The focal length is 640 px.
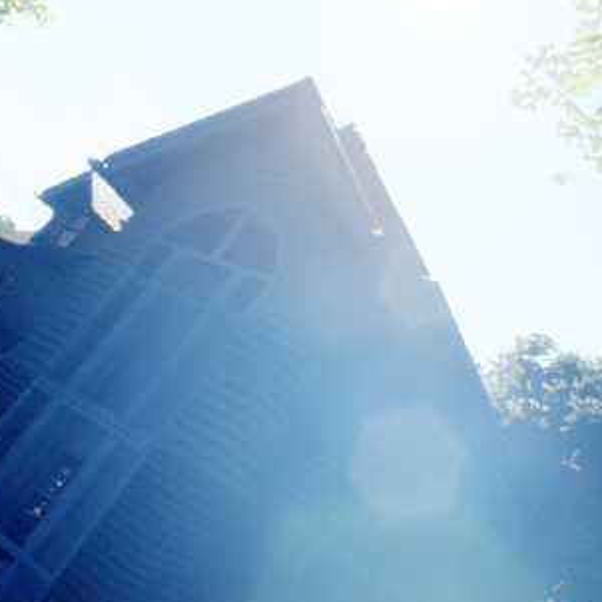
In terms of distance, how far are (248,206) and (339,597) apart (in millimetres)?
5716

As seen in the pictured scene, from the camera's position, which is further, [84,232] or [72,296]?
[84,232]

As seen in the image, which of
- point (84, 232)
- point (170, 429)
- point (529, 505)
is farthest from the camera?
point (84, 232)

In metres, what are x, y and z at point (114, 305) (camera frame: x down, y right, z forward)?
(0.12, -2.54, 9.74)

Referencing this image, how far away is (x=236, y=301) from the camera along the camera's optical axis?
13.0 m

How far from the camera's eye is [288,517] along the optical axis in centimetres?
754

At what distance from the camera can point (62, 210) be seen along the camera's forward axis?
81.3 ft

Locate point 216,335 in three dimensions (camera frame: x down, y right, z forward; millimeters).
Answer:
(728, -1535, 12844)

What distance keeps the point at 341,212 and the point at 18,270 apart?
1815 cm

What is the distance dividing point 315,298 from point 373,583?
15.7 ft

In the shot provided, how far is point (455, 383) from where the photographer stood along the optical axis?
32.2ft

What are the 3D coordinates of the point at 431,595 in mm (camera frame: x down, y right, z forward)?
(5596, 2478, 11416)

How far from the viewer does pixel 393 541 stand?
9.64 meters

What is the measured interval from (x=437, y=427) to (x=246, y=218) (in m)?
4.26

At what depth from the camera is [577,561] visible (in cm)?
4965

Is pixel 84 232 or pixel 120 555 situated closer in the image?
pixel 120 555

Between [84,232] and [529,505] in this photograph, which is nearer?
[529,505]

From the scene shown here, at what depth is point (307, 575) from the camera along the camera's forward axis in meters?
8.07

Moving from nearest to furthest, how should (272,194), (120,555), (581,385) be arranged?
(120,555)
(272,194)
(581,385)

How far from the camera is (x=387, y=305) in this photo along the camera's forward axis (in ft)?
28.8

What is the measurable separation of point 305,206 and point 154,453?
3.75 meters

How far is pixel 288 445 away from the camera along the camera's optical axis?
7.99 meters

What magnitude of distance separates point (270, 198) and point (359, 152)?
5.56ft
